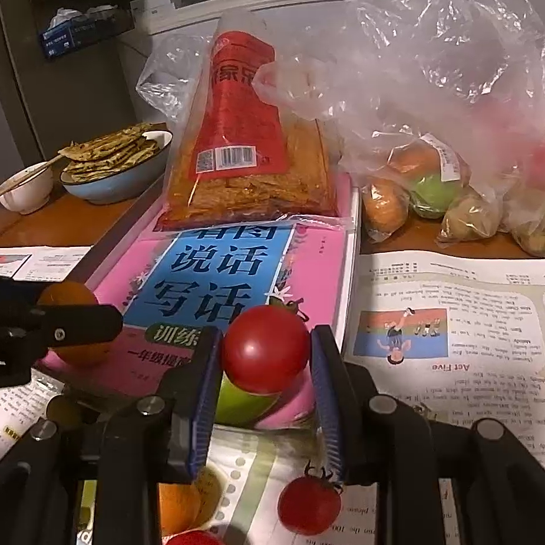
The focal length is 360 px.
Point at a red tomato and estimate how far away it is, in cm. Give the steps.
Pixel: (267, 345)
Edges: (232, 382), (297, 316)
Size in the image = sqrt((297 - 232)^2 + (382 - 316)^2) = 93 px
Physical size ≈ 2.9 cm
Depth = focal length * physical size / size in the image = 360 * 2.9 / 93 = 11.2 cm
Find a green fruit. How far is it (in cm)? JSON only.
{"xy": [237, 409], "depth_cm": 16.1}
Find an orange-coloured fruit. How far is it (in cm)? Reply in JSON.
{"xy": [178, 502], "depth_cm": 12.9}
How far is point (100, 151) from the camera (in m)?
0.453
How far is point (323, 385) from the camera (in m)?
0.088
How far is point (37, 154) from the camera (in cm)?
88.6
